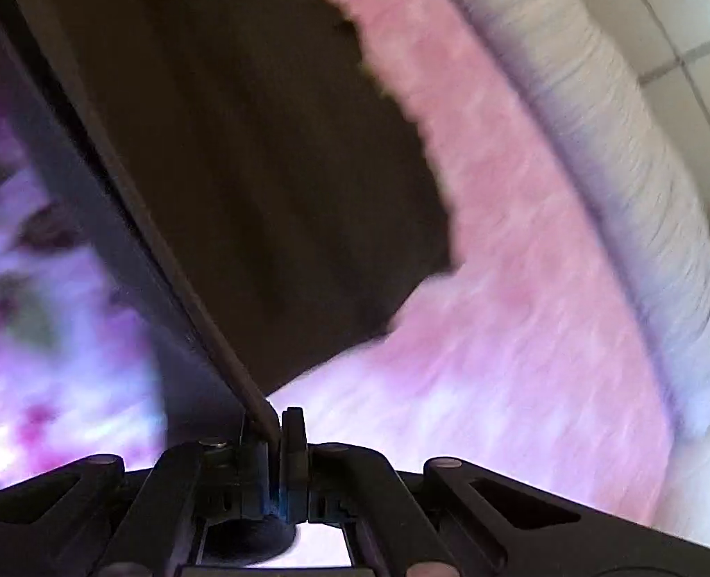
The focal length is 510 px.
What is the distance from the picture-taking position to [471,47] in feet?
2.630

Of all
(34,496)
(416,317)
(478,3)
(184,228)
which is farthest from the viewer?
(478,3)

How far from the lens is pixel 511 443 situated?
58.1cm

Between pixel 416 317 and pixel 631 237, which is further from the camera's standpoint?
pixel 631 237

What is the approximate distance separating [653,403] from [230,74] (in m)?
0.994

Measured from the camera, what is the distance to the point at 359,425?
435 millimetres

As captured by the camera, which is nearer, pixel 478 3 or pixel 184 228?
pixel 184 228

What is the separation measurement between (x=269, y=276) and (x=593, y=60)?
0.795 meters

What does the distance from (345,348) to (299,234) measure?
105mm

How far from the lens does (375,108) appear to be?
556mm

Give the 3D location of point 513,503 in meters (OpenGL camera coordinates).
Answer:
(0.028, -0.035, -0.080)

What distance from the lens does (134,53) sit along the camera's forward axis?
14.61 inches

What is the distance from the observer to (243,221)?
400 mm

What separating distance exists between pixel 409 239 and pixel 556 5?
2.090ft

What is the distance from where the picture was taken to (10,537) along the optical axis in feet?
0.176

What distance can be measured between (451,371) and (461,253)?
0.471ft

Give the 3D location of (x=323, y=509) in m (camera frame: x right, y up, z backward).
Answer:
(-0.005, -0.044, -0.096)

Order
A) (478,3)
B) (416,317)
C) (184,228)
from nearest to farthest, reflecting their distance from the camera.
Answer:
1. (184,228)
2. (416,317)
3. (478,3)

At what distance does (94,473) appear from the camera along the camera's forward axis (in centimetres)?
7.8

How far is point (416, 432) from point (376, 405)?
5.6 centimetres

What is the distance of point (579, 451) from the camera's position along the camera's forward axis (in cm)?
68.9

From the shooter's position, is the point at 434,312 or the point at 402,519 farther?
the point at 434,312

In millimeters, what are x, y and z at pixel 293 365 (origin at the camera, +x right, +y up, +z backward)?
(-47, -60, -401)
